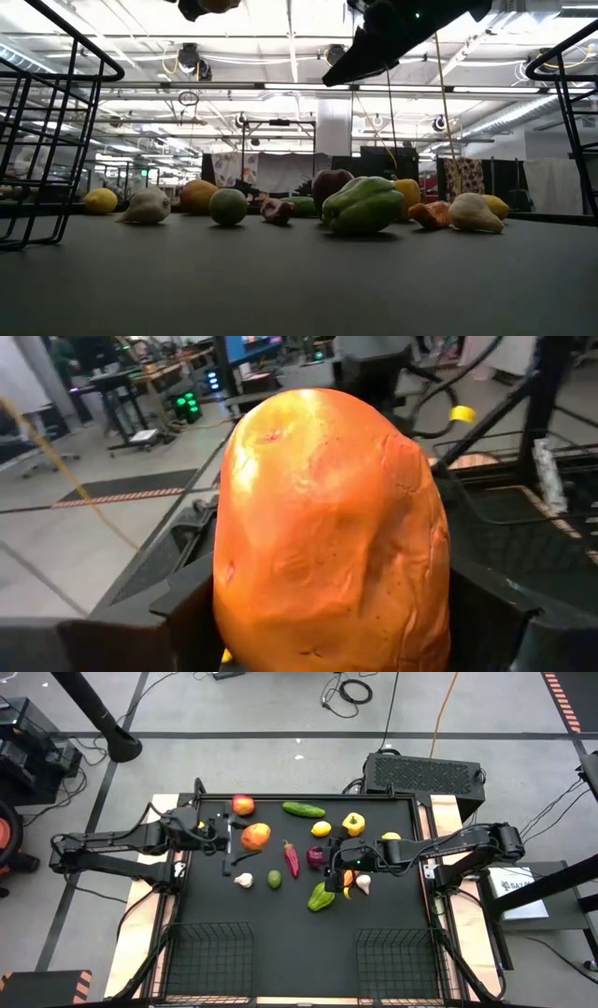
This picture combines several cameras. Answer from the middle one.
Does the surface at (97, 409) or the orange fruit near (326, 531) sit farther from the camera?

surface at (97, 409)

Find the distance between the surface at (50, 429) and the camera. I need it in m. Digits only.

4.958

What distance separates the orange fruit near (326, 531) from the surface at (370, 422) (m)? Digits only.

0.032

